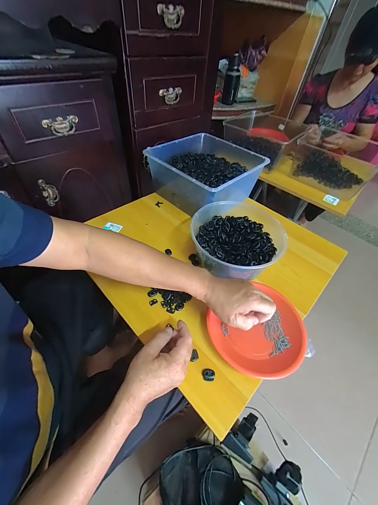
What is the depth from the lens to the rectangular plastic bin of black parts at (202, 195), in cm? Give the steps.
Edge pixels: (155, 191), (268, 159)
Physical size across the line of sight ≈ 39.7 cm
Size in the image = √((268 - 155)² + (191 - 159)²) = 117 px
Focal length ≈ 210 px
Depth = focal length × physical size / size in the image = 210 × 39.7 / 117 = 71.3 cm
